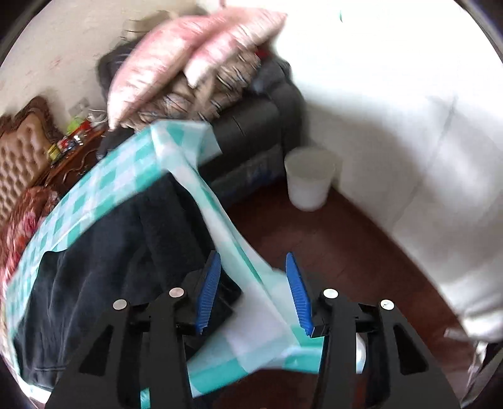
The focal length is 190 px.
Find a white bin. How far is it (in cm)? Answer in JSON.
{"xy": [310, 166], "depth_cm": 89.4}
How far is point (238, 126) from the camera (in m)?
0.67
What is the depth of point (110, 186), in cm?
32.5
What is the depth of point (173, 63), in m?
0.48
